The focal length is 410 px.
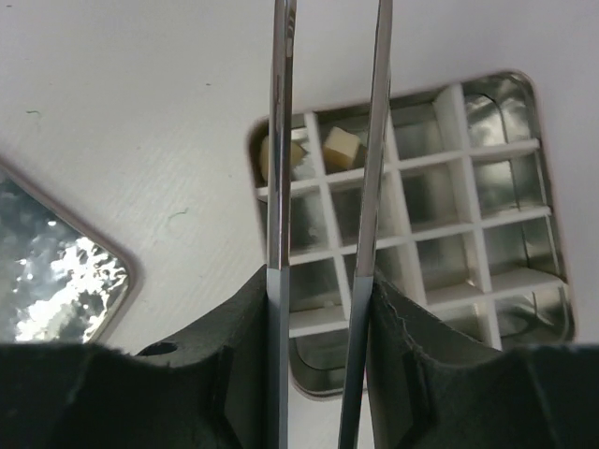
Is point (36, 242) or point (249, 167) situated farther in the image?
point (36, 242)

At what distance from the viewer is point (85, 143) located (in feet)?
1.044

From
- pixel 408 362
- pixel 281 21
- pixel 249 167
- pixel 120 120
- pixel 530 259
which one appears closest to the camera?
pixel 408 362

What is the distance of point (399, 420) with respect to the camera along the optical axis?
0.076m

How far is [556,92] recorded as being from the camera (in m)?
0.290

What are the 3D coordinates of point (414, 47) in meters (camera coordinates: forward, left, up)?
(0.296, -0.086, 0.132)

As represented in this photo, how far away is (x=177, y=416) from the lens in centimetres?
5.5

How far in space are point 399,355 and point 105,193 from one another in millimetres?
299

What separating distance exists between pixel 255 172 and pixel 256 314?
0.171 meters

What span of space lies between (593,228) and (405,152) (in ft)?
0.505

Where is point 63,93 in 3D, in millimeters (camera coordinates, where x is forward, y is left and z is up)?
(318, 180, 101)

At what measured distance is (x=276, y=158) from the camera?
0.367ft

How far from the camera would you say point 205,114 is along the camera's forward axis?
1.018 ft

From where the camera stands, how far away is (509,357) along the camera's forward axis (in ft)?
0.124

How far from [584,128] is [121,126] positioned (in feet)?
1.147

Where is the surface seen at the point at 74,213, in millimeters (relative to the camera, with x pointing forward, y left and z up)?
(320, 173, 8)

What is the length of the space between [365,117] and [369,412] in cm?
22.1

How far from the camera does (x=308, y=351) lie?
27.4 centimetres

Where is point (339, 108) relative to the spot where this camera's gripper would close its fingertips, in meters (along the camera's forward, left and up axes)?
(0.101, -0.017, 0.089)

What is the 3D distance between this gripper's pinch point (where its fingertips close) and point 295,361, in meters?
0.139

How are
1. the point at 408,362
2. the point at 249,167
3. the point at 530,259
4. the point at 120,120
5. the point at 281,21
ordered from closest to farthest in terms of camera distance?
1. the point at 408,362
2. the point at 281,21
3. the point at 249,167
4. the point at 530,259
5. the point at 120,120

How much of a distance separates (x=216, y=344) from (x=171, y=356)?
10mm

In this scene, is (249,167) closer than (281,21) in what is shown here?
No

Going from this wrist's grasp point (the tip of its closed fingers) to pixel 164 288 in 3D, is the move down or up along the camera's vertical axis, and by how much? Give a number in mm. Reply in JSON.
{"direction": "down", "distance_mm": 32}

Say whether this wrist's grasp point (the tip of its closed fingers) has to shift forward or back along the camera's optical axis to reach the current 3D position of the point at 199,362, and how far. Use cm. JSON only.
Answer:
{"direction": "back", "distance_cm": 9.0}

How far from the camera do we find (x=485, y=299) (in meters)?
0.246

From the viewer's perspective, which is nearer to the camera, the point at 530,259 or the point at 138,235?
the point at 530,259
